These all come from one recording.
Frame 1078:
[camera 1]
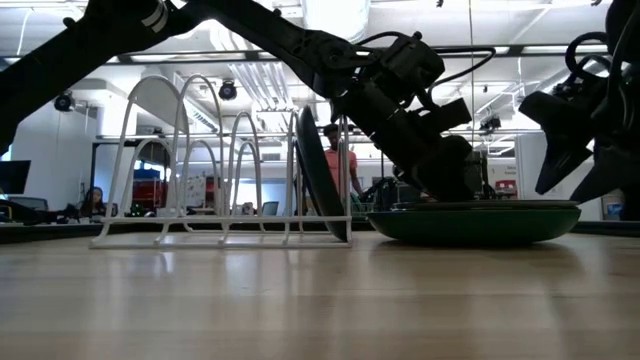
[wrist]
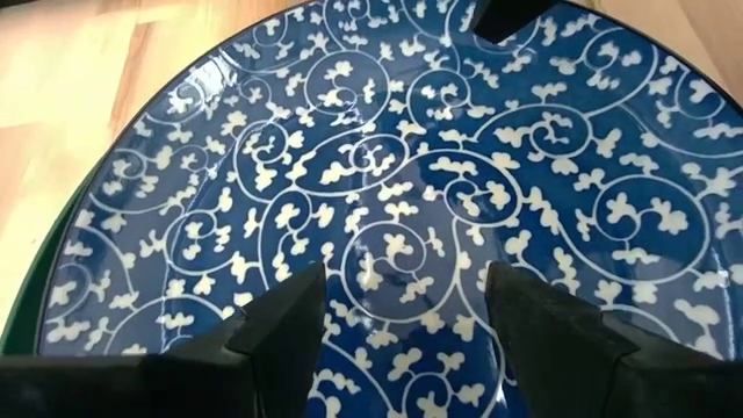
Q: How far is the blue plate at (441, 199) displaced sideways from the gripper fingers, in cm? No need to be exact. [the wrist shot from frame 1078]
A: right by 1
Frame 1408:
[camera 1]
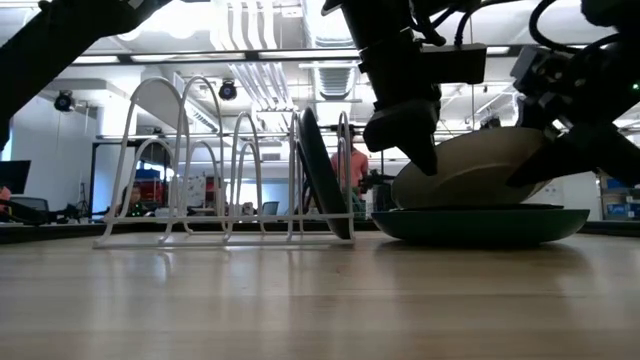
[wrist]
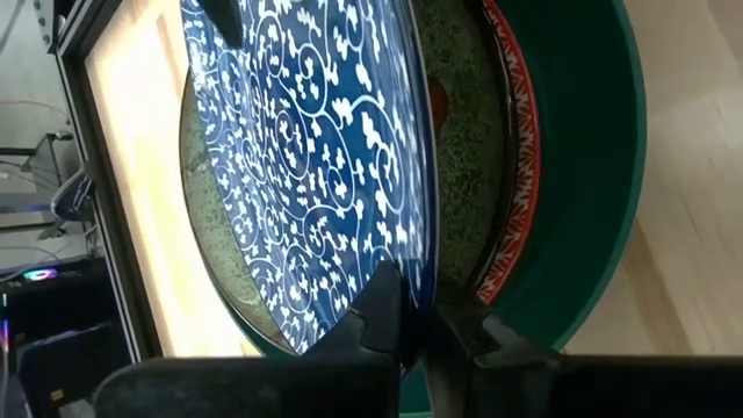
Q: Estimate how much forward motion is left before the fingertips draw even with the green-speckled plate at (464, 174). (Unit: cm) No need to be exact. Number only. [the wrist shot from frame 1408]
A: 5
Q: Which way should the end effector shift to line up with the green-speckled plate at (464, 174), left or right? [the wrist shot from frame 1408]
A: right
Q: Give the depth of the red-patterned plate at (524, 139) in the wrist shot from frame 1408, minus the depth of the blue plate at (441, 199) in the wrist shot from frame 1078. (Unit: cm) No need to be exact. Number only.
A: 2
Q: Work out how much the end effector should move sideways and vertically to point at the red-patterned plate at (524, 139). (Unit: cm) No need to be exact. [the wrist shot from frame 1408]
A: right by 5, up by 3
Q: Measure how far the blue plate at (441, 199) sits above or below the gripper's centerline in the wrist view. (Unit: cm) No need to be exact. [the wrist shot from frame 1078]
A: up by 2
